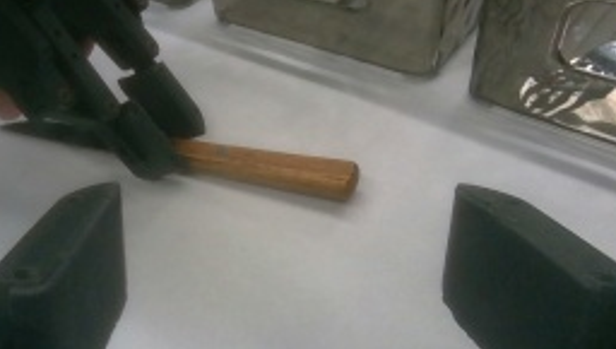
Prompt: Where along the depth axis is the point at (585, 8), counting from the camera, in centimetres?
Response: Approximately 20.6 cm.

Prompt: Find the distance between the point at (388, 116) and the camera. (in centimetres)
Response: Roughly 26.1 cm from the viewpoint.

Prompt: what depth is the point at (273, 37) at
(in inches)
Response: About 12.6 in.

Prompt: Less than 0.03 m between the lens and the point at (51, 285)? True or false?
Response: False

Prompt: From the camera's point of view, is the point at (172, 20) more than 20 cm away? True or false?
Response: True

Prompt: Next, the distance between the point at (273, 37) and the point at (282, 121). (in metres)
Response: Estimated: 0.080 m.

